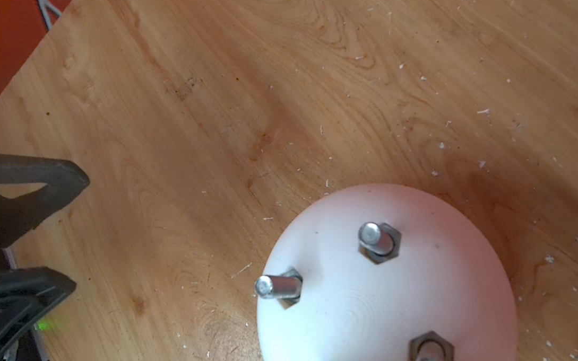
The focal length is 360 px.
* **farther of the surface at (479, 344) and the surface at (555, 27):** the surface at (555, 27)
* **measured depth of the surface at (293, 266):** 5.4 inches
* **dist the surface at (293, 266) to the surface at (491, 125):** 6.8 inches
